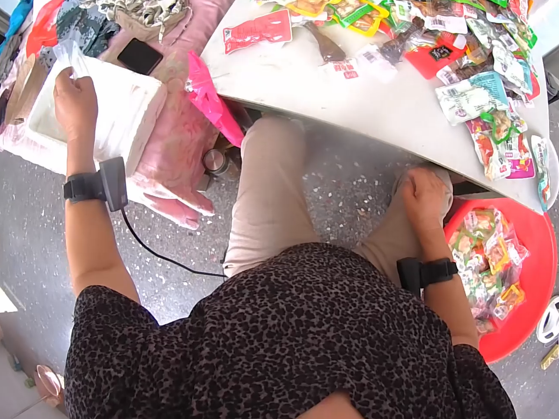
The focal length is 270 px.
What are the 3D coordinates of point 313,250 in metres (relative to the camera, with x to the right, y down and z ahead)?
(0.056, 0.067, 0.431)

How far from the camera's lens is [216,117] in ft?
1.536

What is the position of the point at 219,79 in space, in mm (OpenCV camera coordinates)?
(-117, -241, 445)

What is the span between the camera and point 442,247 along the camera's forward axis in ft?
1.183

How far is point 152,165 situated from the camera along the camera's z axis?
1.703 feet

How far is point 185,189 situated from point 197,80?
0.287 metres

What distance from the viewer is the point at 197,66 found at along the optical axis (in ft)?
1.478

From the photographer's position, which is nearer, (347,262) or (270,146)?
(347,262)

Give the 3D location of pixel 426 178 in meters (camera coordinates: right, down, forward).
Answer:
(0.237, -0.051, 0.380)

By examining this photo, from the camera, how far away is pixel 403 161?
2.750 feet

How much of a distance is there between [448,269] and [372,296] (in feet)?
0.625

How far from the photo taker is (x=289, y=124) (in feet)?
1.542

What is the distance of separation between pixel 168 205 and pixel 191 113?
0.237 metres

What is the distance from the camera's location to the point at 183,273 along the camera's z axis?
0.922m

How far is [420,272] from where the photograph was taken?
1.228ft

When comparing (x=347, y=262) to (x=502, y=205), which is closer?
(x=347, y=262)

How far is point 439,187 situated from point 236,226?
367 millimetres

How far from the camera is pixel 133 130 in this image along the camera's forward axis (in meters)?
0.454

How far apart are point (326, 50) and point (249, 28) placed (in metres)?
0.158

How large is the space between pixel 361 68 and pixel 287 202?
281 millimetres

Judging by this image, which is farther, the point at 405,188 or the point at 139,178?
the point at 139,178
